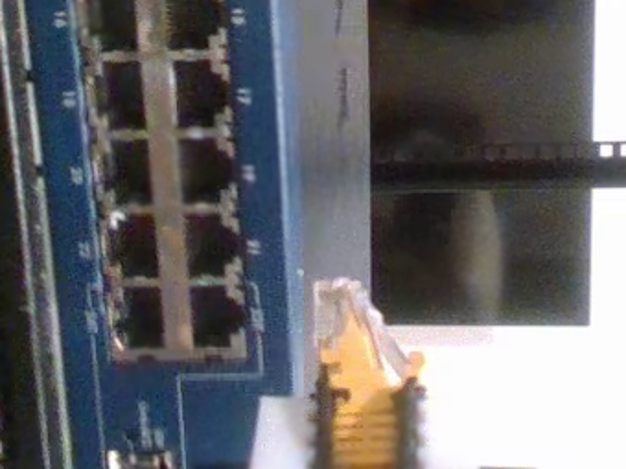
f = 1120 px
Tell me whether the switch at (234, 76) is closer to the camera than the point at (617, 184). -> Yes
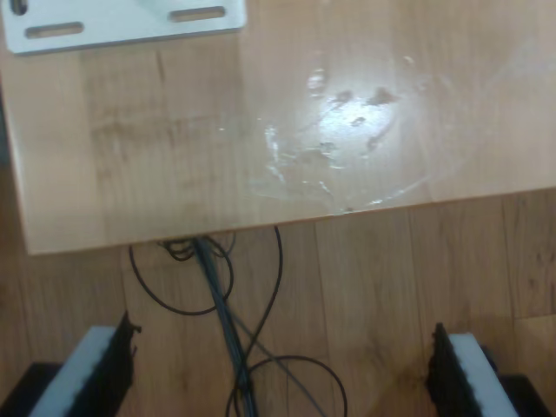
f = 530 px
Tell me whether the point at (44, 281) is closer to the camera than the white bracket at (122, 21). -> No
